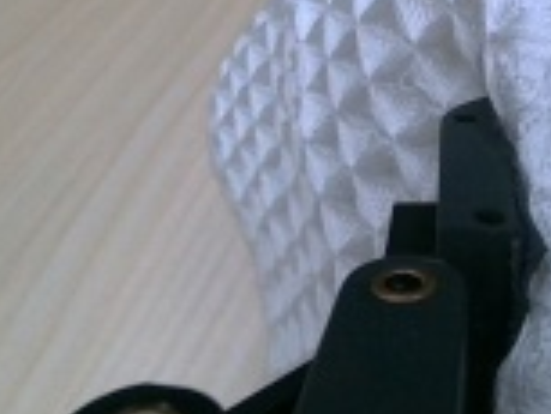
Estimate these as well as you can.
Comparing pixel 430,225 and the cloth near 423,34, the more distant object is the cloth near 423,34.
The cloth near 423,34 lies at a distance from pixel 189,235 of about 17.5 centimetres.
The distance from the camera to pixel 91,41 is 34.3 centimetres.
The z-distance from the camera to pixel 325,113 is 14.7 centimetres.
